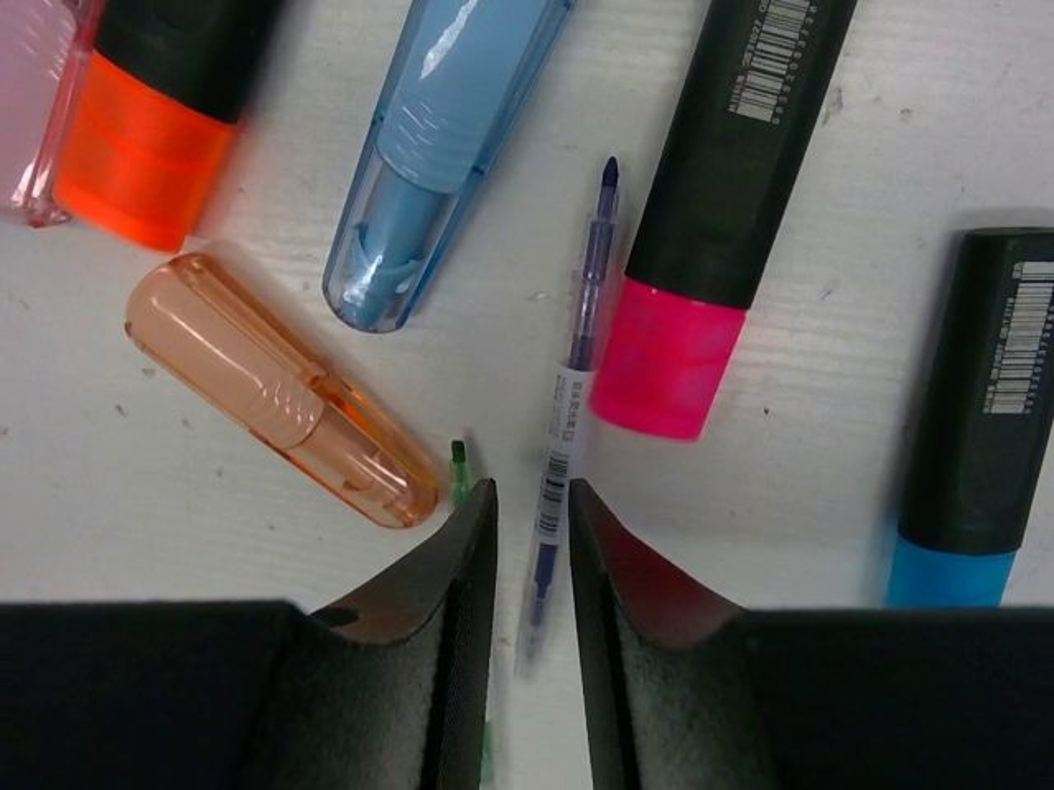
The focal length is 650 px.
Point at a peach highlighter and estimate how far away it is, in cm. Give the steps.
Position in the image: (279, 387)
Edge pixels: (145, 277), (436, 509)
Size in pixels = √((436 − 145)² + (509 − 277)²) = 372 px
Physical size ≈ 8.5 cm
Distance from the camera = focal length × physical size ÷ size in pixels = 650 × 8.5 ÷ 372 = 14.9 cm
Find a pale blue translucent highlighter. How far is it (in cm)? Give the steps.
Position in the image: (437, 157)
Edge pixels: (373, 119), (486, 176)
Size in pixels = √((486 − 373)² + (176 − 119)²) = 127 px
Physical size ≈ 2.4 cm
Distance from the camera = focal length × physical size ÷ size in pixels = 650 × 2.4 ÷ 127 = 12.3 cm
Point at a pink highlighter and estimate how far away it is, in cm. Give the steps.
Position in the image: (708, 247)
Edge pixels: (652, 185), (777, 227)
Size in pixels = √((777 − 652)² + (227 − 185)²) = 132 px
Physical size ≈ 2.6 cm
Distance from the camera = focal length × physical size ÷ size in pixels = 650 × 2.6 ÷ 132 = 12.8 cm
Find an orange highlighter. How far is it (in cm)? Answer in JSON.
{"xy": [157, 116], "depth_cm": 12.4}
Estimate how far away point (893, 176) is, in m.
0.134
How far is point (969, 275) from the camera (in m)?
0.133
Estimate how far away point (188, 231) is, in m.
0.142
